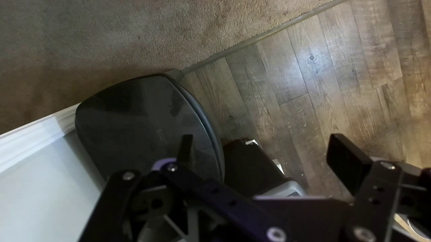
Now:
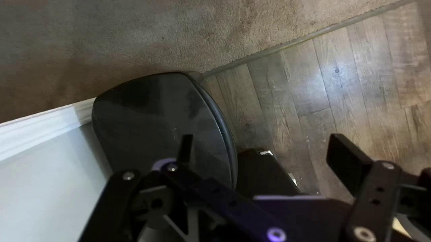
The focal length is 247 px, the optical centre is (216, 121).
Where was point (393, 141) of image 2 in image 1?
[367, 120]
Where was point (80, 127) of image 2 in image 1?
[64, 137]
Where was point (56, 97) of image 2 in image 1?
[34, 106]
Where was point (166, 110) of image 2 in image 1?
[149, 112]
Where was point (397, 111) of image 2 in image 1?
[369, 91]
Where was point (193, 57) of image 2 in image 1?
[171, 55]
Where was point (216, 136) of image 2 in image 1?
[201, 133]
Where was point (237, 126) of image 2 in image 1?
[221, 119]
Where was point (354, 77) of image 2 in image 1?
[328, 63]
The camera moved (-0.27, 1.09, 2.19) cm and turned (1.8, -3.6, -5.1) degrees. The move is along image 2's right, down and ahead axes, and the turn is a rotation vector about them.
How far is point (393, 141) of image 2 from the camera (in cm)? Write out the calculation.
Same point in image 1: (367, 120)
Lens distortion: small
Corrected for the turn = (367, 120) rotated by (-1.8, 3.6, 5.1) degrees = (389, 143)
Shift in x = 389 - 393 = -4 px, too small to triangulate
Depth ≈ 130.9 cm
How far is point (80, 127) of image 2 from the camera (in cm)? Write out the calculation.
Same point in image 1: (64, 137)
Lens distortion: small
Corrected for the turn = (64, 137) rotated by (-1.8, 3.6, 5.1) degrees = (83, 132)
Shift in y = 132 - 127 = 5 px, too small to triangulate
Depth ≈ 66.5 cm
